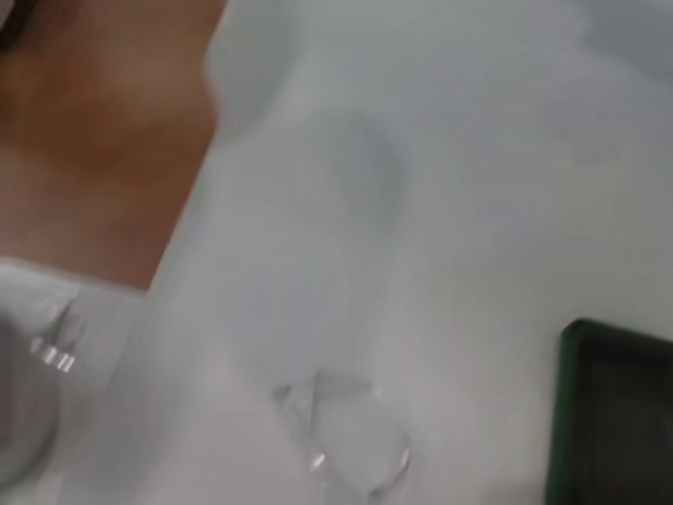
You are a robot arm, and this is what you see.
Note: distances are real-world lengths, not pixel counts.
> Distance, the point at (248, 181) to the point at (610, 68)?
Close to 0.240 m.
> how far away is the point at (248, 181) from the camera in this shot
0.340 m.
> Depth of the point at (610, 68) from the viewer?
0.404 m or so.
> what depth is the point at (363, 295) at
Looks like 0.321 m.
